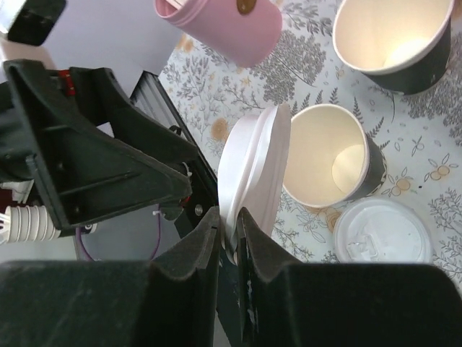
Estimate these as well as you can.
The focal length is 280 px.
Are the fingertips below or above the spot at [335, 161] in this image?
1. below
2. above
1

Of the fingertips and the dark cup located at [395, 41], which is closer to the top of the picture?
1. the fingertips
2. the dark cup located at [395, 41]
2

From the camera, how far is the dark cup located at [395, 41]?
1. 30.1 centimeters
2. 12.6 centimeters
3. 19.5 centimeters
1

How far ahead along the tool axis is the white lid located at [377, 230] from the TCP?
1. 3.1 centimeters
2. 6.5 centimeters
2

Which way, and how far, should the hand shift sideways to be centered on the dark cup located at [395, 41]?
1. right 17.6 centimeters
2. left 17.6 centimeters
1

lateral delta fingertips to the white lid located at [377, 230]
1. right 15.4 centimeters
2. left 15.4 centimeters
1

